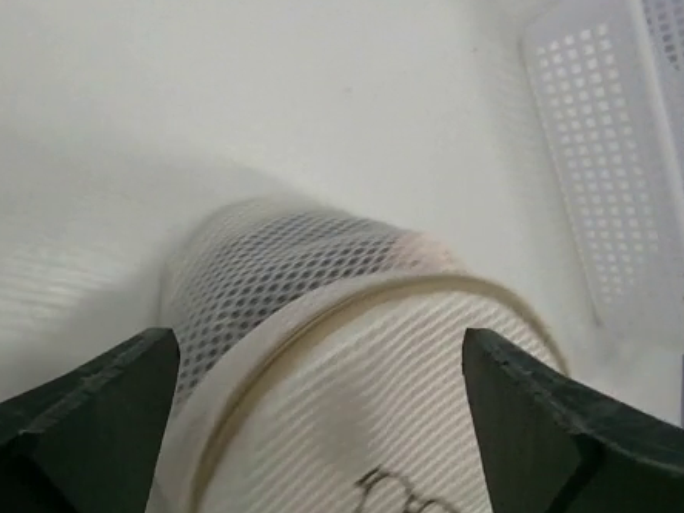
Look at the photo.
<question>Compute the depth of the spot at pixel x=5, y=341 in camera coordinates. Round it.</question>
<answer>~21 cm</answer>
<question>Please identify which of the spot at pixel x=25, y=67 and the spot at pixel x=438, y=2 is nearest the camera.</question>
<answer>the spot at pixel x=25, y=67</answer>
<question>Estimate depth: the spot at pixel x=495, y=191. Round it.</question>
<answer>~44 cm</answer>
<question>How far does the spot at pixel x=653, y=20 sit from the spot at pixel x=438, y=2? Round it.</question>
<answer>~32 cm</answer>
<question>How far does the spot at pixel x=5, y=341 sit from the spot at pixel x=25, y=67? Round it.</question>
<answer>~10 cm</answer>
<question>Quick one: depth of the spot at pixel x=653, y=20? Round it.</question>
<answer>~61 cm</answer>
